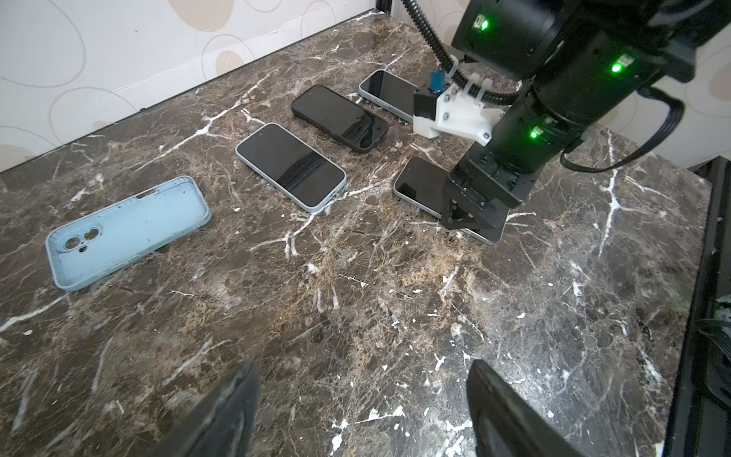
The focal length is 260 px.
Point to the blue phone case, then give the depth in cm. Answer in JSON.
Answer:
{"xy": [126, 229], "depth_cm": 28.9}

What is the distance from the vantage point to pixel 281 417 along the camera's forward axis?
0.719 feet

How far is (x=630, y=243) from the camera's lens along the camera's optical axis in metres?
0.331

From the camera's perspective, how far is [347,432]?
21.7 cm

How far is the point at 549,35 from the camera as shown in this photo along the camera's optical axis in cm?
16.2

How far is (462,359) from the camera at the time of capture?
0.823 feet

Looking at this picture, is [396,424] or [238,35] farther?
[238,35]

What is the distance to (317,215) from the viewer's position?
0.321 meters

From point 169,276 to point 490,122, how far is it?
357 mm

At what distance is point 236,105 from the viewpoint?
16.14 inches

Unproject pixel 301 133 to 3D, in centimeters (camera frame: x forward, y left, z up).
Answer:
(39.0, 9.3, 13.5)

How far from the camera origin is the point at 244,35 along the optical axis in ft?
1.555

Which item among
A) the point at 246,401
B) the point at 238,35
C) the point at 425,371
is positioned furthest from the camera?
the point at 238,35

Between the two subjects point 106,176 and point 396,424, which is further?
point 106,176

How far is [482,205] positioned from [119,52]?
525 millimetres

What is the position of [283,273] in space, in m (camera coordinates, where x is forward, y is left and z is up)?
(0.280, 0.087, -0.047)

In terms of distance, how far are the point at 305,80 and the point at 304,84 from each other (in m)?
0.010

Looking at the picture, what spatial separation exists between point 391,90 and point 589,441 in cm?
47.2
